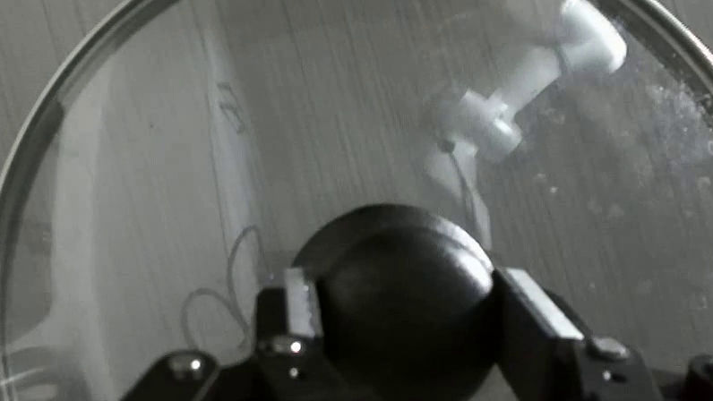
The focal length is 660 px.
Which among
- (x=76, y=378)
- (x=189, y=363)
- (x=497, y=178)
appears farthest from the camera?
(x=497, y=178)

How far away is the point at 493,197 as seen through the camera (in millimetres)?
249

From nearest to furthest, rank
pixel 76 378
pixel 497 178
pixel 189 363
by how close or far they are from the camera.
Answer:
pixel 189 363 → pixel 76 378 → pixel 497 178

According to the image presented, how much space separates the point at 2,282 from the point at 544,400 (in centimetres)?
17.8

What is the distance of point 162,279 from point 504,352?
131mm

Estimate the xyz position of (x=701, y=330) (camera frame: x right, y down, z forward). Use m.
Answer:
(0.120, 0.046, 0.244)

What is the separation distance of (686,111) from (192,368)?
0.20 metres

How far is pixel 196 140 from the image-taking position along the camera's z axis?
0.780ft

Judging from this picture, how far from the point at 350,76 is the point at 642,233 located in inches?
4.65

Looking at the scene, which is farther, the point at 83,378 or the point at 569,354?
the point at 83,378

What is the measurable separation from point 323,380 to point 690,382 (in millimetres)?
66

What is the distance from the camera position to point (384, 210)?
6.95 inches

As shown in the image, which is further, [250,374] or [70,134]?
[70,134]

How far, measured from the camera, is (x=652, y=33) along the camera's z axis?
0.785ft

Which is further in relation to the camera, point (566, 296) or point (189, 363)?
point (566, 296)

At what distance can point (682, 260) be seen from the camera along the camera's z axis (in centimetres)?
24.4

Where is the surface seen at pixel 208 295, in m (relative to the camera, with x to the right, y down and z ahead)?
(-0.055, 0.035, 0.237)

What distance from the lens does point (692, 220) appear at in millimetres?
242

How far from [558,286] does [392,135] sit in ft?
0.27

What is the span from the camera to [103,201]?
0.763 feet

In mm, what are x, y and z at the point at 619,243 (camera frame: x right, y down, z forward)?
(93, 16, 248)

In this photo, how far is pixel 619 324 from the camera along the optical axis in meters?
0.25

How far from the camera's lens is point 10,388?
0.680ft
